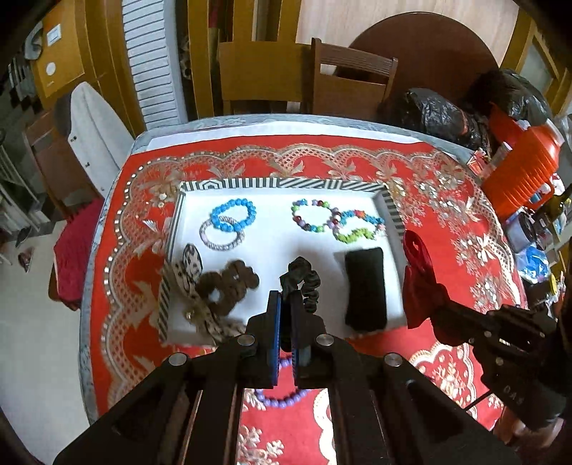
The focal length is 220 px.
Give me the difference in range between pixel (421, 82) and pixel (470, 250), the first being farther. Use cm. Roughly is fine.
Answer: 34 cm.
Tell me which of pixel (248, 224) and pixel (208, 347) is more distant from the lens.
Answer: Pixel (248, 224).
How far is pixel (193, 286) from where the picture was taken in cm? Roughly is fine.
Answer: 23 cm.
